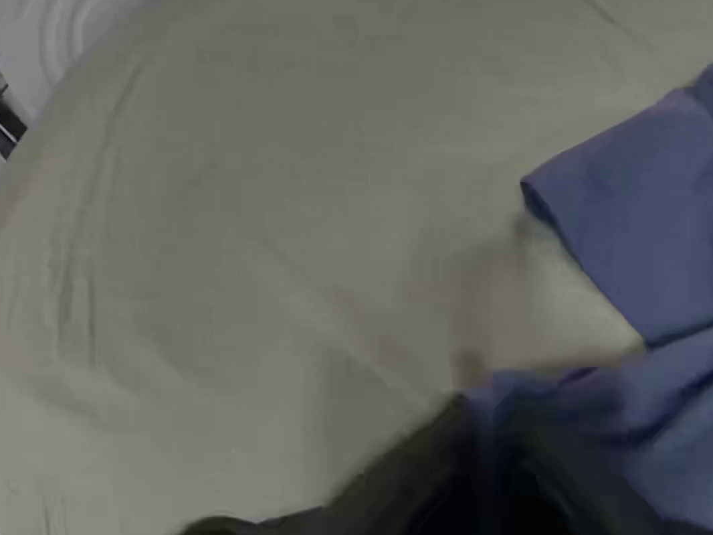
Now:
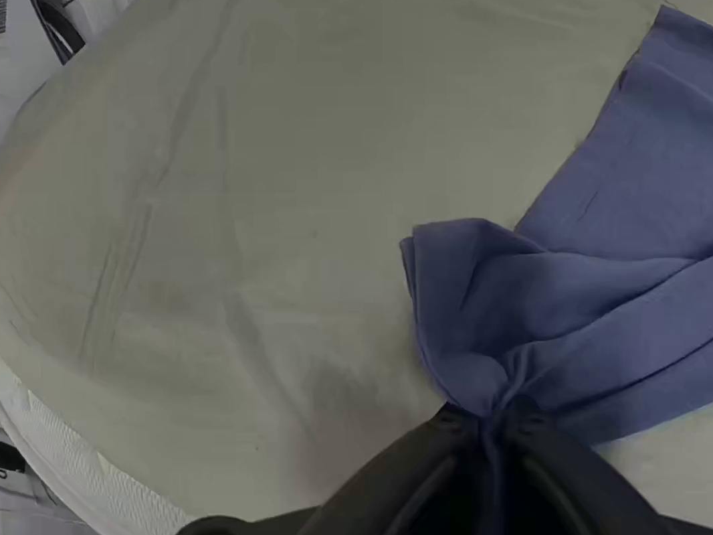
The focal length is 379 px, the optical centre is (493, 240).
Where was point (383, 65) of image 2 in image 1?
[223, 251]
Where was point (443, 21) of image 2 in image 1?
[306, 145]
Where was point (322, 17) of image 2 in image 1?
[181, 146]
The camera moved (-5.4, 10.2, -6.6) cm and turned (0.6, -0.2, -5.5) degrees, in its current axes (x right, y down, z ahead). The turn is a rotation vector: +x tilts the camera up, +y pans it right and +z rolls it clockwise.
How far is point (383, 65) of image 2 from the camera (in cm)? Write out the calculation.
Match in image 1: (223, 251)
Lens distortion: too large to triangulate
Depth ≈ 21.0 cm
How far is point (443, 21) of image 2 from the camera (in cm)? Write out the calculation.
Match in image 1: (306, 145)
Lens distortion: too large to triangulate
Depth ≈ 24.2 cm
